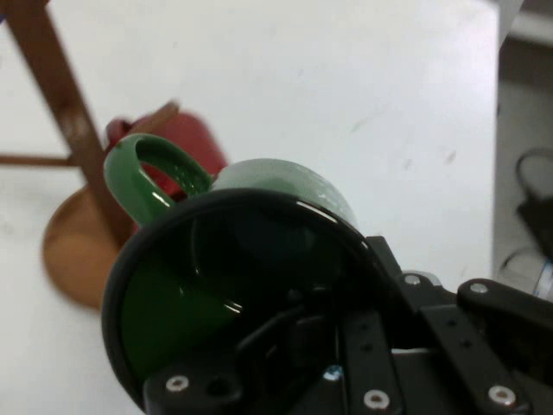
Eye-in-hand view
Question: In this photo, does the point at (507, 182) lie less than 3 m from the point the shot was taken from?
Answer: Yes.

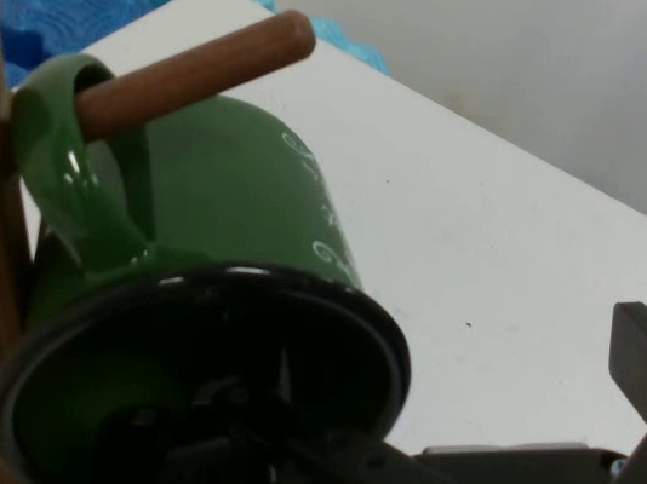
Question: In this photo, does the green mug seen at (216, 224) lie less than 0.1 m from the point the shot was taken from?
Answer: No.

